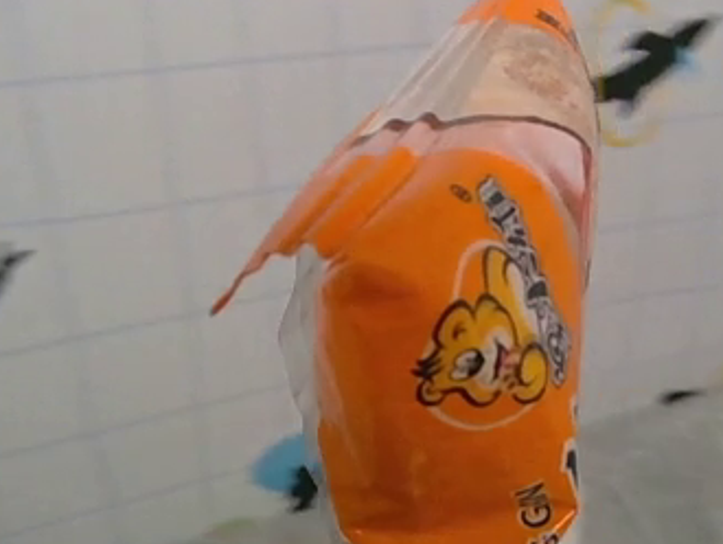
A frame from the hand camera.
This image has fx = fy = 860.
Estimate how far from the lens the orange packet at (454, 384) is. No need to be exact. Around 7 centimetres.
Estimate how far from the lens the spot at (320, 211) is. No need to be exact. Around 8 centimetres.
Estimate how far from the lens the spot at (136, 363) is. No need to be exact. Around 65 centimetres.
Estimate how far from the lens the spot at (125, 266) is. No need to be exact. Around 62 centimetres.
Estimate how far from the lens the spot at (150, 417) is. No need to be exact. Around 68 centimetres.
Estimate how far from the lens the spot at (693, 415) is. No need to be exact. Around 81 centimetres.
